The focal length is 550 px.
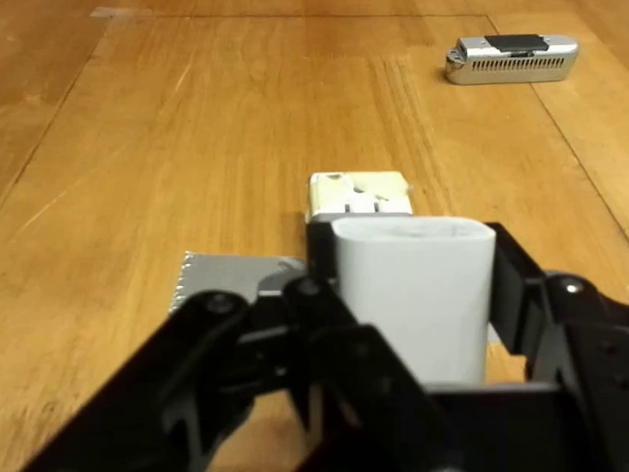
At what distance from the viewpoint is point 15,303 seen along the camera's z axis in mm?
235

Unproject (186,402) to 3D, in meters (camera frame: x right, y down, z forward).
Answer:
(-0.022, 0.028, 0.093)

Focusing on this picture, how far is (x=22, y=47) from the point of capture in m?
0.412

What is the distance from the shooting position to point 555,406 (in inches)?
3.52

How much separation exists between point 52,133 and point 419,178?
0.217 m

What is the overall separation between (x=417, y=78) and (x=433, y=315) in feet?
0.924

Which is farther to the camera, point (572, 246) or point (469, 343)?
point (572, 246)

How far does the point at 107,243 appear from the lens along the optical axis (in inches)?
10.32

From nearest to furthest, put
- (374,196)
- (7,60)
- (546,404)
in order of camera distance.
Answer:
(546,404), (374,196), (7,60)

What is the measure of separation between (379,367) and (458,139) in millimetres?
264

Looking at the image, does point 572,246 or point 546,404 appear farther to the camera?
point 572,246

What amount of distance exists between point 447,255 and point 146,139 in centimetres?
23.6

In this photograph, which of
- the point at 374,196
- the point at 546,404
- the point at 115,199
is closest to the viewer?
the point at 546,404

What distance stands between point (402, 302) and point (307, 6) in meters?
0.405

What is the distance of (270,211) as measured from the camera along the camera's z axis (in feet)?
0.921

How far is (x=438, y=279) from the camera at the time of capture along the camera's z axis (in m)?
0.141

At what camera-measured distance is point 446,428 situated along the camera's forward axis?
0.075 meters

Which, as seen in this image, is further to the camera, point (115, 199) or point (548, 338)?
point (115, 199)

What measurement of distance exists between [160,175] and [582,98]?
11.03 inches

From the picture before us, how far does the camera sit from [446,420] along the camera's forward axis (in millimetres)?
76

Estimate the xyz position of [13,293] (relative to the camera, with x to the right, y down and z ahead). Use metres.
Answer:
(-0.130, 0.025, 0.239)

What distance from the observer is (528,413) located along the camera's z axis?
89mm

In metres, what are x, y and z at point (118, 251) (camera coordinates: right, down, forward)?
(-0.092, 0.007, 0.258)
